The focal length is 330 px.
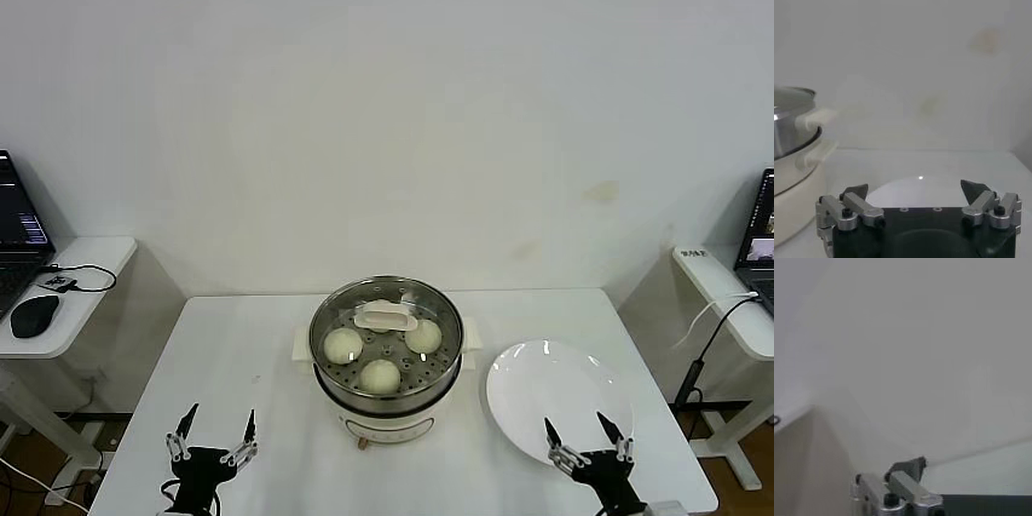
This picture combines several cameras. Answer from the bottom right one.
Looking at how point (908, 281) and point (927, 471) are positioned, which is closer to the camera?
point (908, 281)

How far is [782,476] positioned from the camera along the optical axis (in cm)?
78.4

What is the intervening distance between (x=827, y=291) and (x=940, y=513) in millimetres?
599

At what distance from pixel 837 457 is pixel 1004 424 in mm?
366

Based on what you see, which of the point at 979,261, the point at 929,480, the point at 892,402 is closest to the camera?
the point at 979,261

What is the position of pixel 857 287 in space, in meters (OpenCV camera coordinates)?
(-0.083, -0.191, 0.662)

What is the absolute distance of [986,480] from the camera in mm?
565

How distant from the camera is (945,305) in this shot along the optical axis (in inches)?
24.91

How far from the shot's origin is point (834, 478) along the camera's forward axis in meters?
0.765

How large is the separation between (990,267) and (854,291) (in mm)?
266

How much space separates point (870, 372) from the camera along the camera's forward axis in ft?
2.283

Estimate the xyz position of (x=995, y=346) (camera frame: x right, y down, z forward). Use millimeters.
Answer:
(184, -81, 630)

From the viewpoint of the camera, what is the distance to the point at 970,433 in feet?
2.228

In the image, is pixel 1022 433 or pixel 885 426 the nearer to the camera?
pixel 1022 433

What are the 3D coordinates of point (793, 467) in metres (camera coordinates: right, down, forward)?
(-0.227, 0.173, 0.775)

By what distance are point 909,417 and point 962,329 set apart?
0.698ft

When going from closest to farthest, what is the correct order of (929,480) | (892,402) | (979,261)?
(979,261), (929,480), (892,402)

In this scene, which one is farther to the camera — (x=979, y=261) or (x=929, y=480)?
(x=929, y=480)

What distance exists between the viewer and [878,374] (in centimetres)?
69.3

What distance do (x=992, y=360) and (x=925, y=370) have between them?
0.136 meters

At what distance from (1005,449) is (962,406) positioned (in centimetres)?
12.4

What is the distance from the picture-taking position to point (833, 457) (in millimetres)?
754

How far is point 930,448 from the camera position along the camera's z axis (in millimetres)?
705
